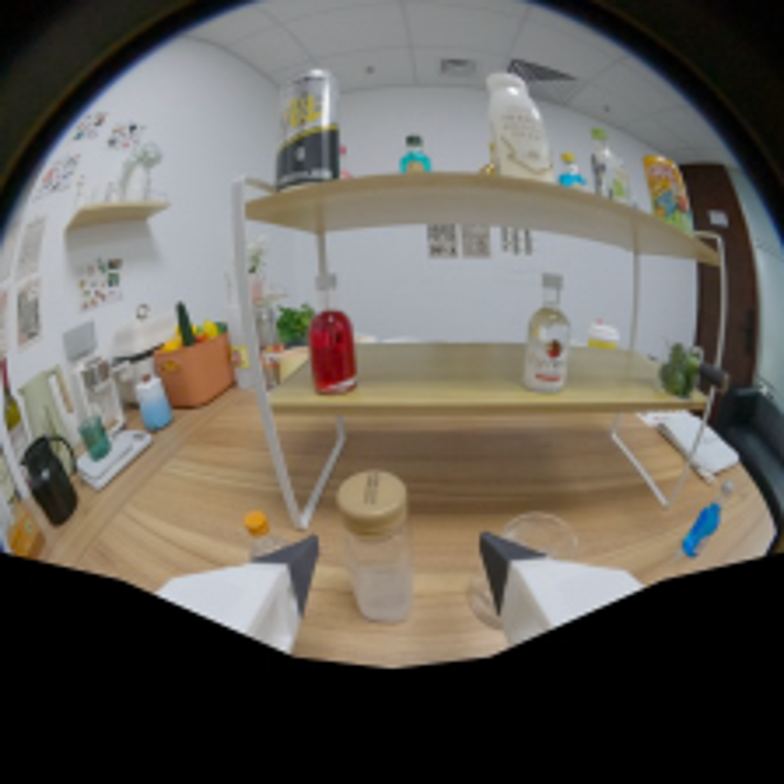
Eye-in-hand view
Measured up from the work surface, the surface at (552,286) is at 0.250 meters.
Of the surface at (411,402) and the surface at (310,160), the surface at (411,402) is lower.
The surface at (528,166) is 0.352 meters above the work surface.
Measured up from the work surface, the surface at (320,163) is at 0.353 meters.
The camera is 0.259 meters above the work surface.
